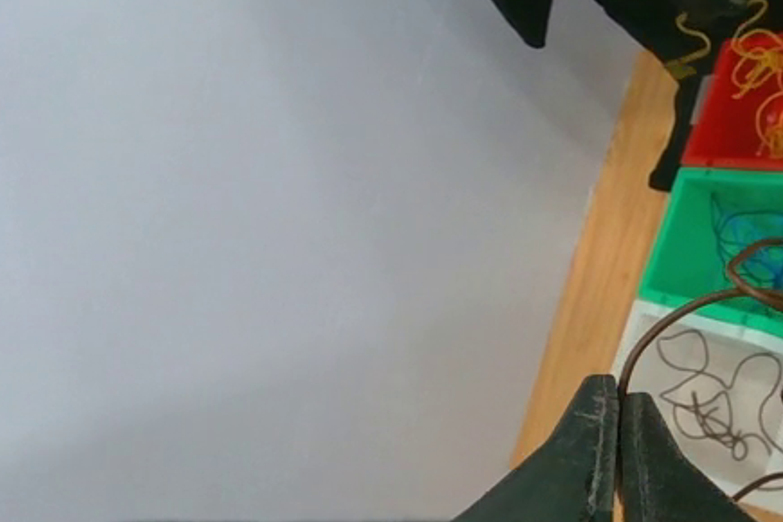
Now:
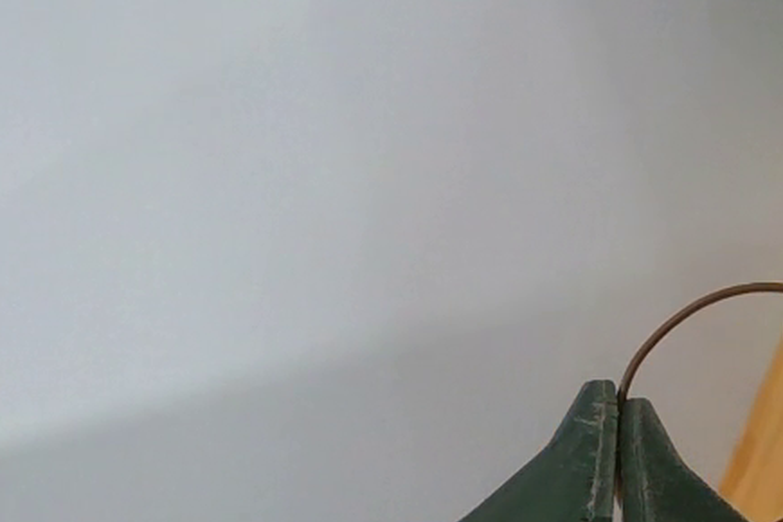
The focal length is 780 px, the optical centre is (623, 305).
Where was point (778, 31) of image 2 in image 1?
[497, 107]
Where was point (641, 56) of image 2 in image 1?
[361, 129]
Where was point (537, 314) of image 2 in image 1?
[264, 391]
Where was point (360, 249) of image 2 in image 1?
[44, 331]
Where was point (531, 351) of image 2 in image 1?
[260, 432]
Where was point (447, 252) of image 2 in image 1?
[153, 331]
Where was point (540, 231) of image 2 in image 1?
[263, 304]
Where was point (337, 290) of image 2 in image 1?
[14, 379]
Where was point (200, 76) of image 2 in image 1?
out of view
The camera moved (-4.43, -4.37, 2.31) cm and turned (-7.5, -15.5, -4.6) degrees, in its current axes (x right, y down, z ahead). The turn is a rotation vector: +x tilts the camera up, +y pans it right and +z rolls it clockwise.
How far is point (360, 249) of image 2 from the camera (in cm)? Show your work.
Same point in image 1: (44, 331)
Lens distortion: too large to triangulate
Depth ≈ 63.9 cm
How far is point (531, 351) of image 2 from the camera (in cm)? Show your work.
Same point in image 1: (260, 432)
Lens distortion: small
Without the rotation = (260, 432) rotated by (7.5, 15.5, 4.6) degrees = (491, 304)
Disparity in y = 304 - 351 = -47 px
Pixels from centre = 304 - 305 = -1 px
Depth = (focal length * move down - pixels from centre * move ahead) / disparity = (780 * (-4.37) - (-1) * 2.31) / (-47) = (-3408.6 - (-2.31)) / (-47) = -3406.29 / (-47) = 72.5 cm
